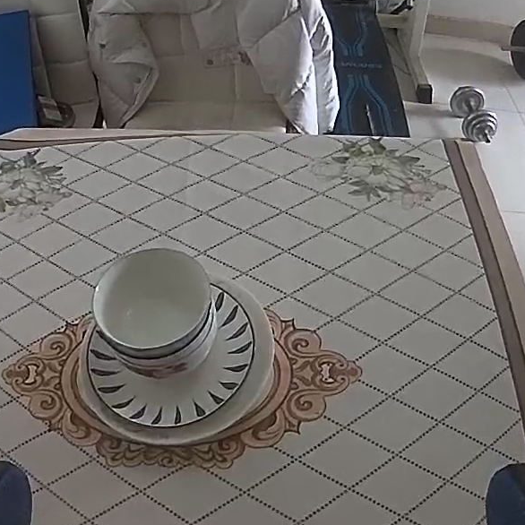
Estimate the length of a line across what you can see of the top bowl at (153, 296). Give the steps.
Physical size ≈ 11.5 cm
Edges: (93, 303), (210, 303)
Apparent size = 210 − 93 = 117 px
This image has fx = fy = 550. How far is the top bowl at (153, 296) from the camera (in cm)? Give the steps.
Distance from the camera = focal length × physical size / apparent size = 550 × 11.5 / 117 = 54.1 cm
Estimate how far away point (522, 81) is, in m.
2.170
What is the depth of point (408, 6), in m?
2.095
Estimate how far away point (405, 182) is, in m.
0.768
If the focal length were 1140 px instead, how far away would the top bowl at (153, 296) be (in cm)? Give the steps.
Distance from the camera = focal length × physical size / apparent size = 1140 × 11.5 / 117 = 112.1 cm
